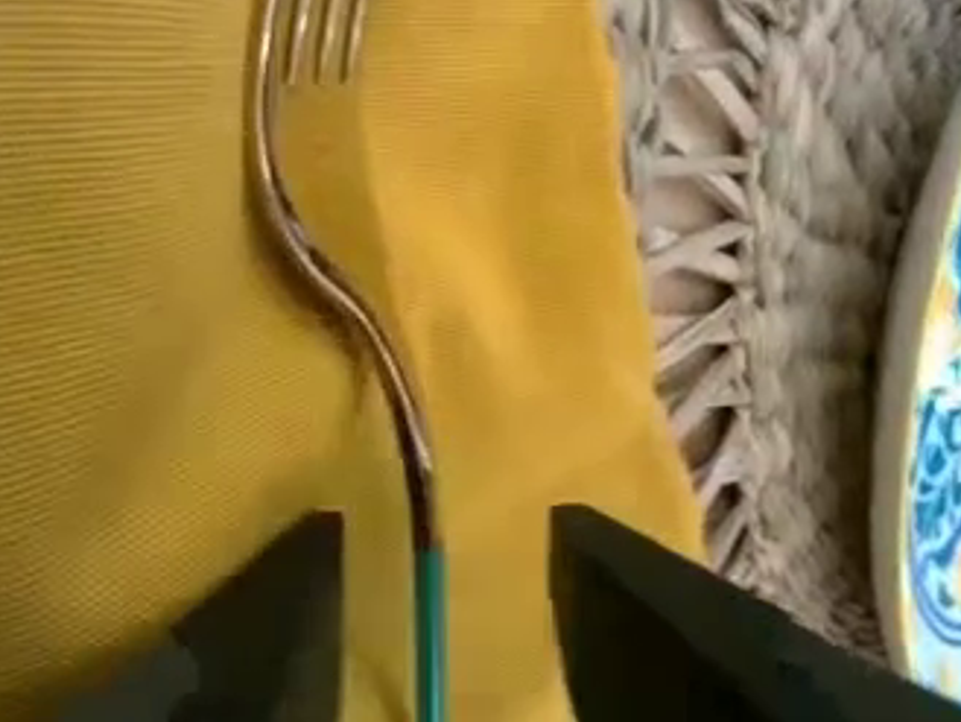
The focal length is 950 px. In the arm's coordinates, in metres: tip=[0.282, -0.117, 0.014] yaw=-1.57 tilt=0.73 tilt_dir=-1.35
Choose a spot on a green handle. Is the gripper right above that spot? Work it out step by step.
Green handle: at (430, 700)
Spot straight below the gripper: (423, 542)
Gap right in the image ≈ 0.001 m
Gap up in the image ≈ -0.021 m
Image right, in the arm's axes = (cos(yaw), sin(yaw)) = (cos(-1.57), sin(-1.57)) = (0.001, -1.000)
Image up, in the arm's axes = (-sin(yaw), cos(yaw)) = (1.000, 0.001)
Move = gap right × image right + gap up × image up = 0.001 × (0.001, -1.000) + (-0.021) × (1.000, 0.001) = (-0.021, -0.001) m
Target = tip + move = (0.282, -0.117) + (-0.021, -0.001) = (0.261, -0.118) m
Length of the move = √((-0.021)² + (-0.001)²) = 0.021 m
Lined up (within 0.02 m)? 0.021 ≥ 0.02, so no
